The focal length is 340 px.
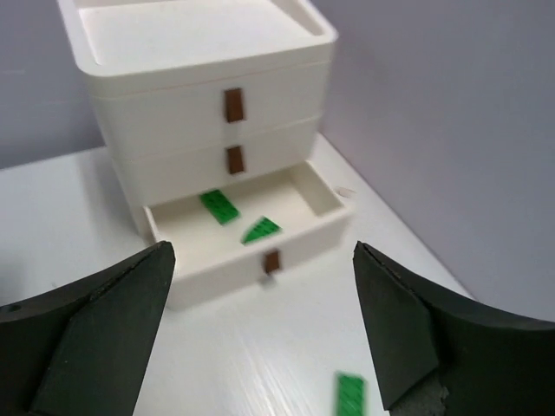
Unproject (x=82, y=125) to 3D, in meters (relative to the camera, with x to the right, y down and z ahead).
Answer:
(-0.340, -0.154, 0.587)

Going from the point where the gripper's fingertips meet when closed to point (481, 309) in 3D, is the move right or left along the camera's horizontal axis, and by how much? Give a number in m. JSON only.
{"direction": "right", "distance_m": 0.054}

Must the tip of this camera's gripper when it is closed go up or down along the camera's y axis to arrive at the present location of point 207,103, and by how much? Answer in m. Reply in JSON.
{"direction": "up", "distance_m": 0.129}

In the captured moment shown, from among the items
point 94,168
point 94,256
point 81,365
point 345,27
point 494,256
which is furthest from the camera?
point 94,168

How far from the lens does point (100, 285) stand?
94mm

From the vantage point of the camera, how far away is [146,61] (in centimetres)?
30.0

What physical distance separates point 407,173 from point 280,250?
238 mm

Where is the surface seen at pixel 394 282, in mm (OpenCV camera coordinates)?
(35, 21, 101)

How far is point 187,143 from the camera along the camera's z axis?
37.1 centimetres

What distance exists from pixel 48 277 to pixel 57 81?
0.307 meters

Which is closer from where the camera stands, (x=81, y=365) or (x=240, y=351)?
(x=81, y=365)

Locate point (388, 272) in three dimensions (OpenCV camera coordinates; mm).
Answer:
(35, 19, 108)

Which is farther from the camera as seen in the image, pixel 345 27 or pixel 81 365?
pixel 345 27

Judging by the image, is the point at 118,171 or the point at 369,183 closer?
the point at 118,171

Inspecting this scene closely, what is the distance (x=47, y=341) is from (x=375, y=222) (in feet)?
1.651

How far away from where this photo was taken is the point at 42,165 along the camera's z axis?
0.552 m

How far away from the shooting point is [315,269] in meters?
0.467

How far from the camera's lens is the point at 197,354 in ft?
1.255

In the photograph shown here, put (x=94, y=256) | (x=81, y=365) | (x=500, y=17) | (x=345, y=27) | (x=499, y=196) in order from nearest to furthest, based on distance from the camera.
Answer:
(x=81, y=365) → (x=500, y=17) → (x=499, y=196) → (x=94, y=256) → (x=345, y=27)

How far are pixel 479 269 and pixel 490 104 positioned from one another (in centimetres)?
21.3

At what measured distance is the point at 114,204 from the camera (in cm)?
51.0

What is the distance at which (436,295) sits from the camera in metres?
0.088

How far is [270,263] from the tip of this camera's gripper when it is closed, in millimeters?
261

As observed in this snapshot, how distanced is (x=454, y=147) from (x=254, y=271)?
29.3 cm

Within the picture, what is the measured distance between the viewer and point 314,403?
0.360 metres

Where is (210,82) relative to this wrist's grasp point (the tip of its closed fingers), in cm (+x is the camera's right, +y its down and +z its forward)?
(-6.0, -14.4, 18.2)

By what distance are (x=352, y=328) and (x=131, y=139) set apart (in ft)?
1.090
